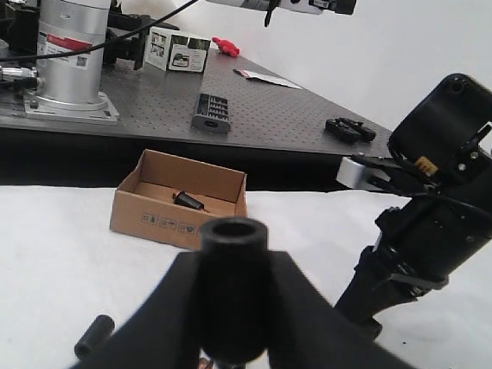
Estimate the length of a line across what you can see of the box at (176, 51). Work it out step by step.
Actual span ≈ 9.9 cm
Endpoints: (173, 70), (180, 32)
Span in pixels = sqrt((180 - 173)^2 + (70 - 32)^2) = 39 px
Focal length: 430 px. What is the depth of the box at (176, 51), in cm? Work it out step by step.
Depth = focal length * actual span / span in pixels = 430 * 9.9 / 39 = 109.2 cm
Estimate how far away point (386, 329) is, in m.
0.442
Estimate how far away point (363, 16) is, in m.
1.201
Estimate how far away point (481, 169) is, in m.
0.310
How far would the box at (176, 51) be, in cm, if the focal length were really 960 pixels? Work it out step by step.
Depth = focal length * actual span / span in pixels = 960 * 9.9 / 39 = 243.7 cm
